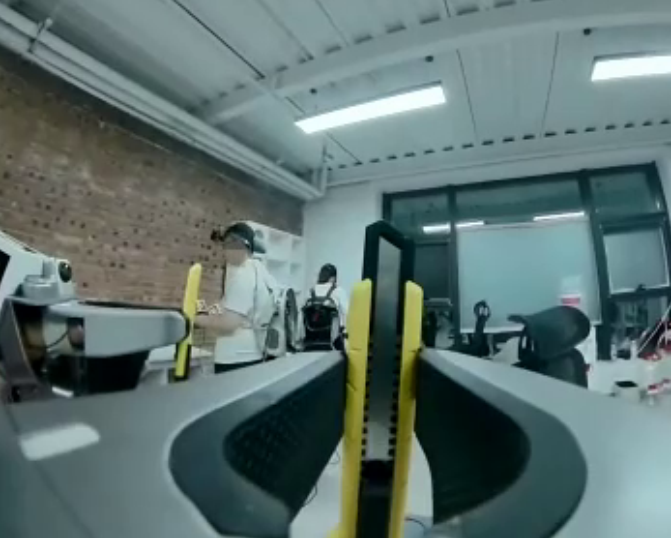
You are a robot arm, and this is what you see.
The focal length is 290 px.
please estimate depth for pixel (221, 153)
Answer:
About 271.3 centimeters.
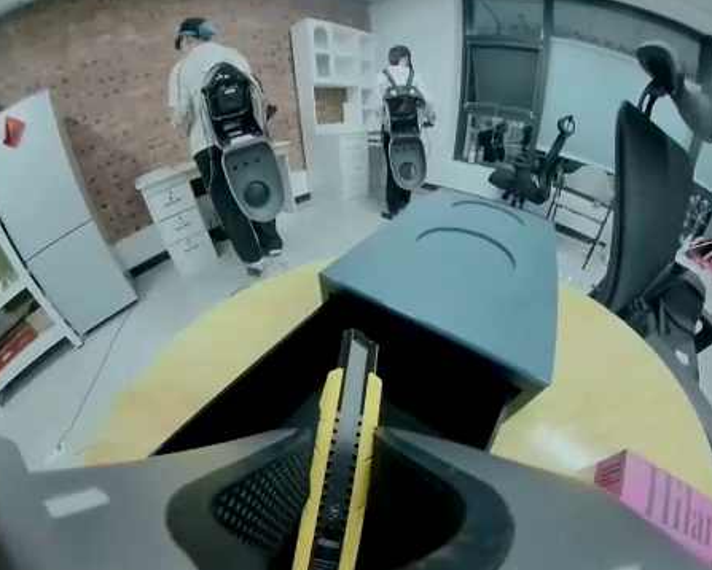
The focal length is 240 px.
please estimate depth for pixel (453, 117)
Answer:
About 248.4 centimeters.
